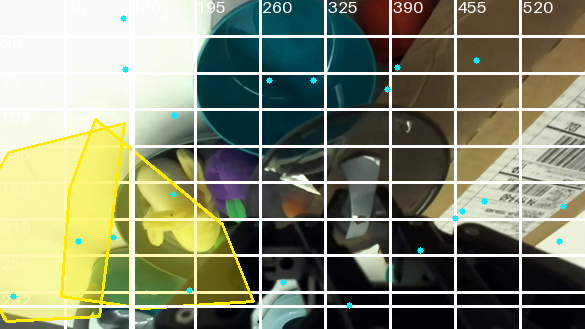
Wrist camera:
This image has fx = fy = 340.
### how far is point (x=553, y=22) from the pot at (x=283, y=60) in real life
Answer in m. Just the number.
0.178

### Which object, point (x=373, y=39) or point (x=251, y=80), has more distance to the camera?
point (x=251, y=80)

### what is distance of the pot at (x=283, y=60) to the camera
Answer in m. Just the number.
0.278

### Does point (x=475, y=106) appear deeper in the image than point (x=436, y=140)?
Yes.

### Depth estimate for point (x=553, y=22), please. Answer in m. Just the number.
0.160

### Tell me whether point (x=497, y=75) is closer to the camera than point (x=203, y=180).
Yes.

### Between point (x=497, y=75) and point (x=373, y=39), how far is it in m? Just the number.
0.090

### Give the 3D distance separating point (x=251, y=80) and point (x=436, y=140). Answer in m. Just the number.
0.171

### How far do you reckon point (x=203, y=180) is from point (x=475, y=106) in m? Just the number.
0.230

